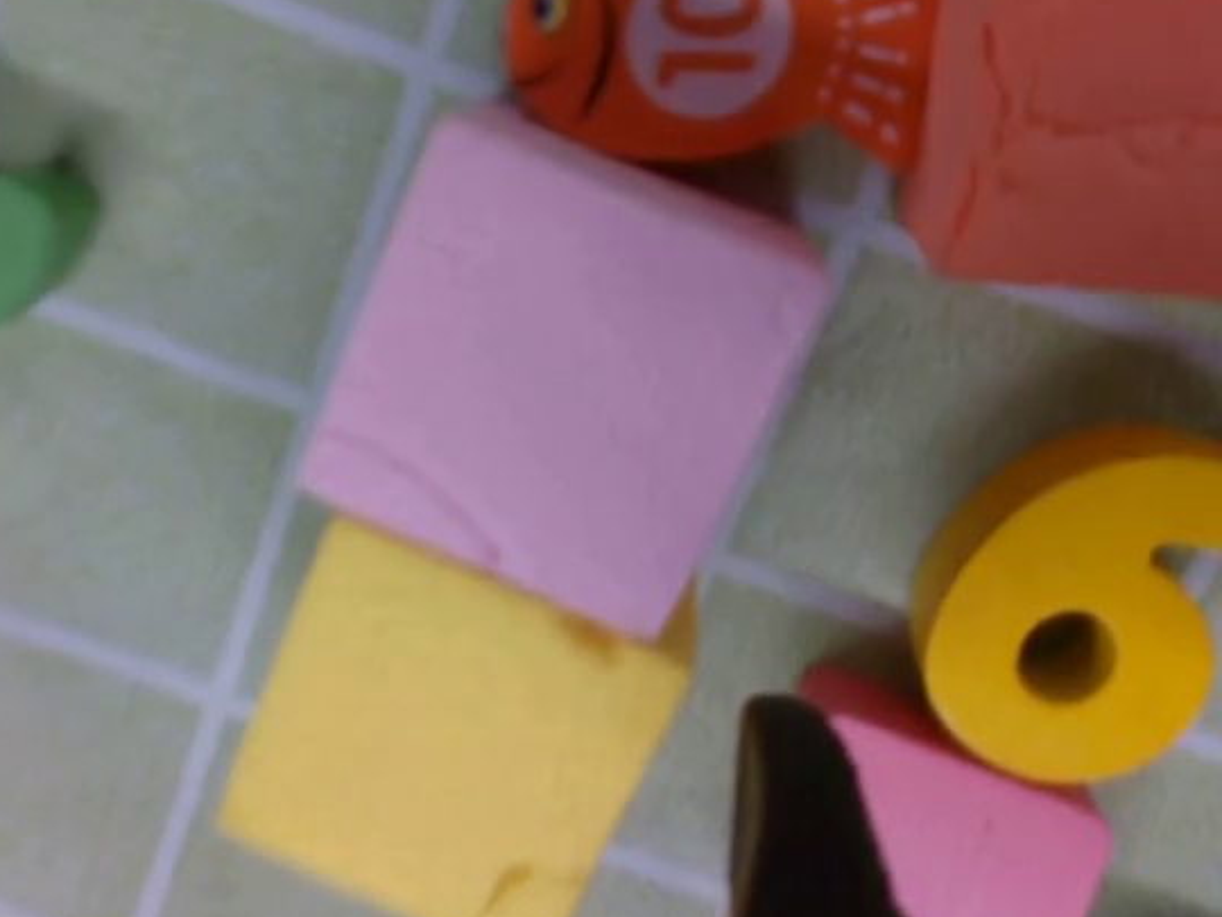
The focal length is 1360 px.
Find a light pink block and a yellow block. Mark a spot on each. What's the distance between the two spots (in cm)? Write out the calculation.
Light pink block: at (566, 370), depth ≈ 12.0 cm
Yellow block: at (442, 730), depth ≈ 13.1 cm
Difference in the image plane ≈ 3.6 cm
Depth difference = 13.1 − 12.0 = 1.1 cm
Straight-line distance = √(difference in the image plane² + depth difference²) = √(3.6² + 1.1²) = 3.8 cm
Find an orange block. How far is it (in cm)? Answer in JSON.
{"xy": [1087, 64], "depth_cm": 10.8}
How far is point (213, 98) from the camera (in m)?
0.16
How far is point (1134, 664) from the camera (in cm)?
14.2
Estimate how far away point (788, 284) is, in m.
0.12
